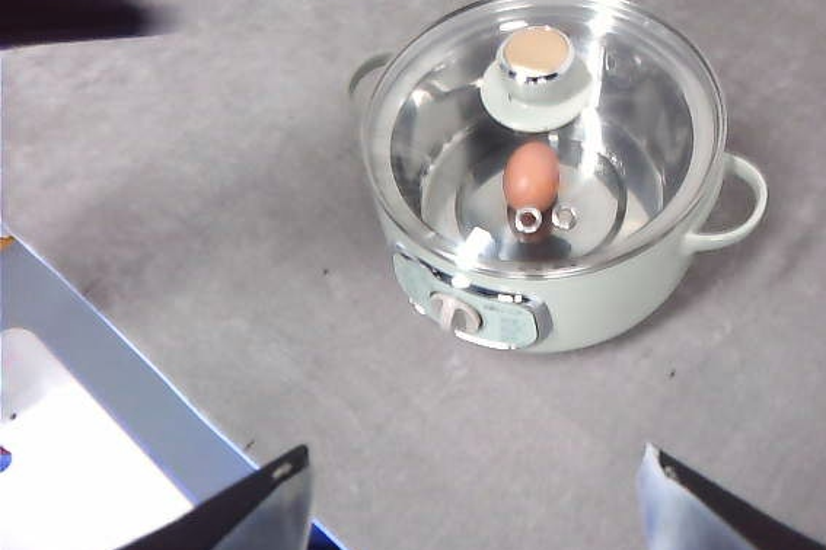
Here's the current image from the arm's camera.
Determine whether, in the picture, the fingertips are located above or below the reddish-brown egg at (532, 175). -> below
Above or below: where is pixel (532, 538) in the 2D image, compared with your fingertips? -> below
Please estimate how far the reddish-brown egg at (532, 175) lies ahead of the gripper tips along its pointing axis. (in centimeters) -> 34.4 cm
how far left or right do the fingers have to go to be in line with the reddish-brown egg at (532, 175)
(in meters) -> right: 0.038 m
